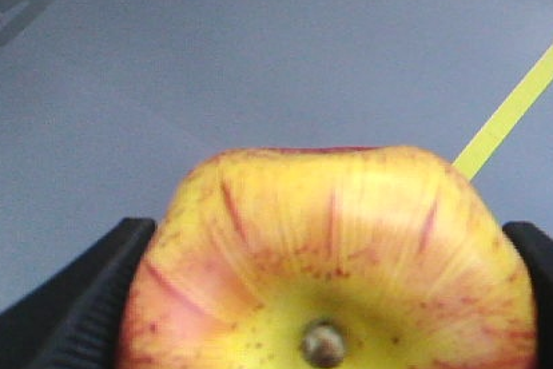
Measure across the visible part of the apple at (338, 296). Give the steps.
True size ≈ 5.9 cm
Opposite edges: (130, 296), (532, 296)
Apparent size = 532 - 130 = 402 px
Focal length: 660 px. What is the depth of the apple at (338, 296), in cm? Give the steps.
Depth = focal length * true size / apparent size = 660 * 5.9 / 402 = 9.7 cm
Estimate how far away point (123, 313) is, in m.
0.095
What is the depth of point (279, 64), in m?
1.750
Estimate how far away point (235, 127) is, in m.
1.629
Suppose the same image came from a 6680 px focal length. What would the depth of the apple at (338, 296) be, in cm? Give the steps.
Depth = focal length * true size / apparent size = 6680 * 5.9 / 402 = 98.0 cm
